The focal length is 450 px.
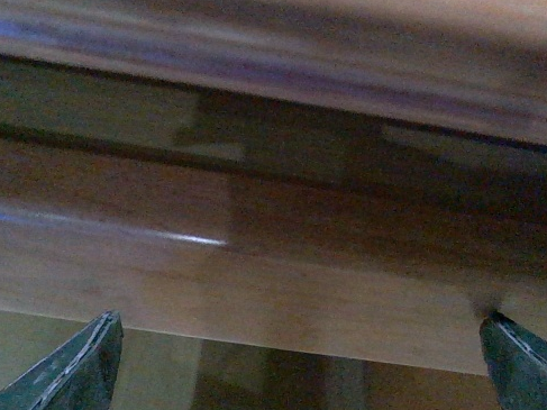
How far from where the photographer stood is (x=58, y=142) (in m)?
0.094

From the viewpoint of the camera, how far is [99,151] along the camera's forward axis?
0.094 meters

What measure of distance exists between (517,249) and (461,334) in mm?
25

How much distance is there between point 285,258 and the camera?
0.087 meters

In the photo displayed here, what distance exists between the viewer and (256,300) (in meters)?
0.098

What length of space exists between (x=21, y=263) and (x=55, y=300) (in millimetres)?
15

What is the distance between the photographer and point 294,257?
0.087 meters

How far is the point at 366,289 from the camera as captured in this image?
0.304 feet

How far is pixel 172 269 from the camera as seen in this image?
0.303 ft

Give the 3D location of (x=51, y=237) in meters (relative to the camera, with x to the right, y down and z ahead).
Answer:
(-0.044, 0.007, 0.088)

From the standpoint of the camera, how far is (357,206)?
94 millimetres

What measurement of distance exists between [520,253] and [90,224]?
0.286ft

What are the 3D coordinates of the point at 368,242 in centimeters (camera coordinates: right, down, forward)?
(1.9, 0.7, 8.9)

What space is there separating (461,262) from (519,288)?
0.54 inches

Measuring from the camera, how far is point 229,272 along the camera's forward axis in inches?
3.61

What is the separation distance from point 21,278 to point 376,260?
78 mm

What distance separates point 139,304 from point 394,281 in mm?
58

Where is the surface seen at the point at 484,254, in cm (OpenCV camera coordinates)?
(4.3, 1.0, 9.1)
